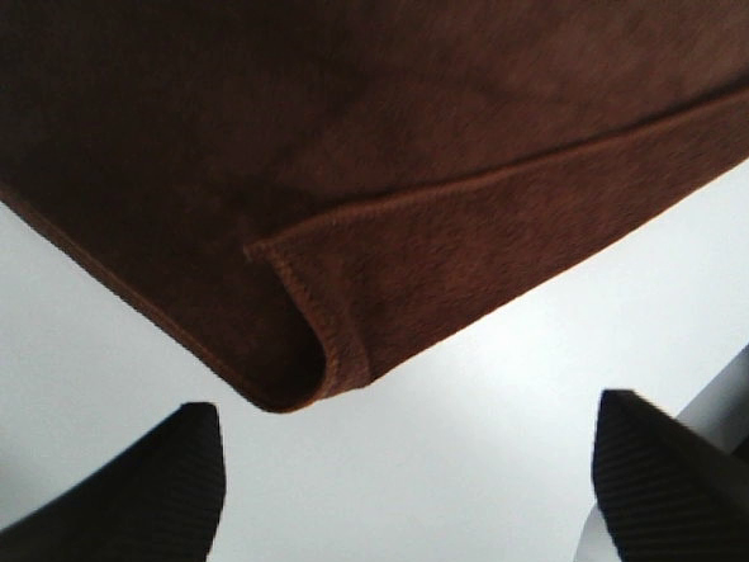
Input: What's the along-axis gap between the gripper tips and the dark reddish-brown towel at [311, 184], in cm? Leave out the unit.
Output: 10.0
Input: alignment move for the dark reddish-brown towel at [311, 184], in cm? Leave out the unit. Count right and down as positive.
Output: [-2.9, -2.8]
